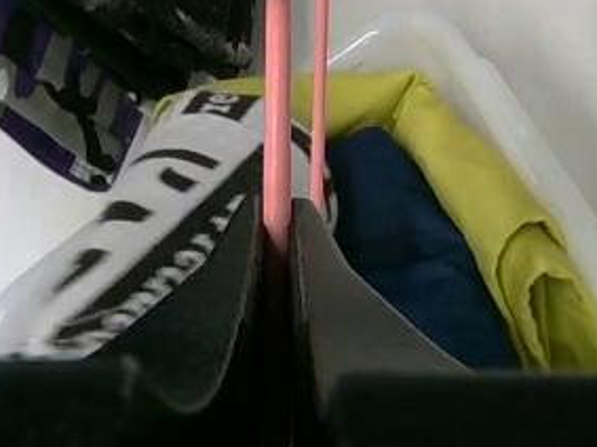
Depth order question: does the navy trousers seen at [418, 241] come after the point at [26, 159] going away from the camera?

Nope

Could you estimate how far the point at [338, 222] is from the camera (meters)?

0.397 m

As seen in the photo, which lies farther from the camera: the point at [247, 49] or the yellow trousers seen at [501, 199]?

The point at [247, 49]

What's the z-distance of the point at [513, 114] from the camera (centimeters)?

37.4 cm

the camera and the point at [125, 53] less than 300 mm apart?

Nope

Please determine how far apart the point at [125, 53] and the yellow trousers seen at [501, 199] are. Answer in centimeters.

24.7 cm

